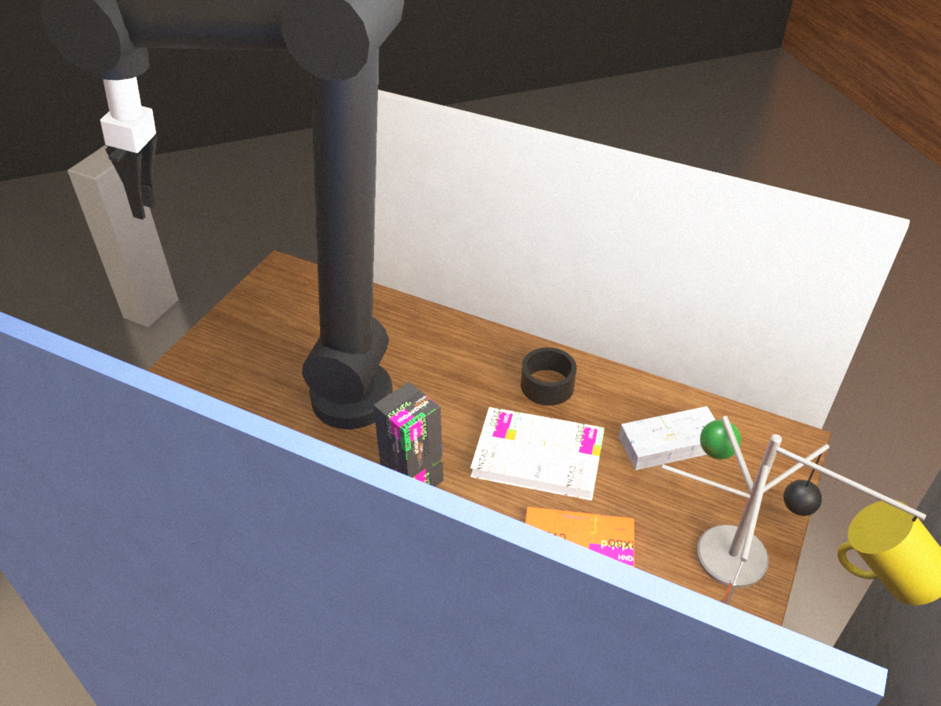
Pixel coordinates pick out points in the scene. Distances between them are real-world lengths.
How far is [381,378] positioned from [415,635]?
690 millimetres

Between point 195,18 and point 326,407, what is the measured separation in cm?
63.9

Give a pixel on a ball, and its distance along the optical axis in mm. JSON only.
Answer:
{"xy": [717, 440], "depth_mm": 1211}

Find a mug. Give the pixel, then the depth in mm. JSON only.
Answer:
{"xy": [895, 553], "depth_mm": 992}

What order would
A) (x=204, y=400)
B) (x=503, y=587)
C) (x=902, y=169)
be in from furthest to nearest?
1. (x=902, y=169)
2. (x=204, y=400)
3. (x=503, y=587)

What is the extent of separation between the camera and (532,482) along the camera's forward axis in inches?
52.97

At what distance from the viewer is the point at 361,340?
1346mm

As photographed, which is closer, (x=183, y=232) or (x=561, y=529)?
(x=561, y=529)

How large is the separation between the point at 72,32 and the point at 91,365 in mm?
505

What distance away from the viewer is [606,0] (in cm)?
383.5

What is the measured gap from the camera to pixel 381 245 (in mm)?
2051

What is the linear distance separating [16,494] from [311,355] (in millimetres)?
450

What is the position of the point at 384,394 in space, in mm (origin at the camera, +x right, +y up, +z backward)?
(-143, -69, -1451)

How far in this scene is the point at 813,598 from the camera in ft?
7.079

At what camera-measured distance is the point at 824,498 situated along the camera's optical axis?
2374mm

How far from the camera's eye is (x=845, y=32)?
387.6 centimetres

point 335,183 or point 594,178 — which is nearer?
point 335,183

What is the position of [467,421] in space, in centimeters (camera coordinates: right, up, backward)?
(-0.5, -11.5, -145.3)

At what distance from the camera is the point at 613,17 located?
153.70 inches
